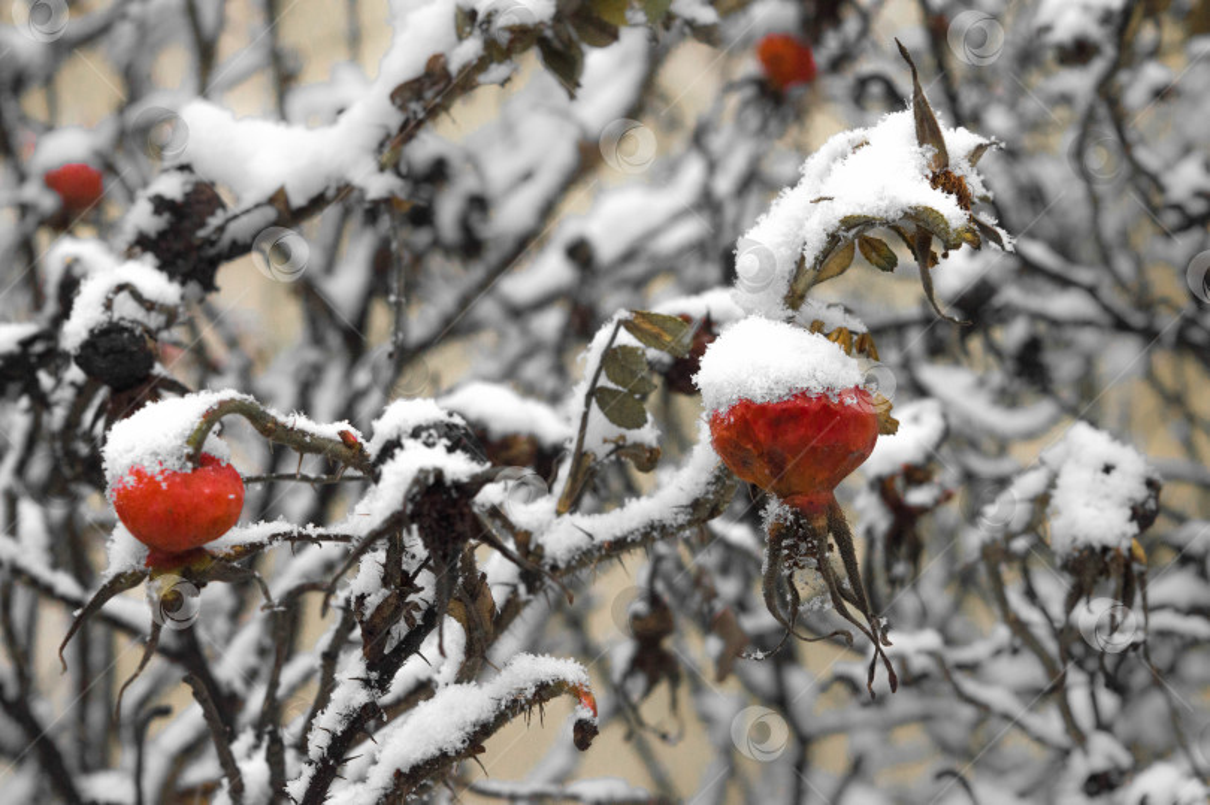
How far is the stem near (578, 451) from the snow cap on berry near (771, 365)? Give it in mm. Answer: About 37 millimeters
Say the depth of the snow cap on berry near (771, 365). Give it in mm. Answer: About 219 millimeters
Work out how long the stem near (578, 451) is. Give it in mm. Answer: About 31 millimeters
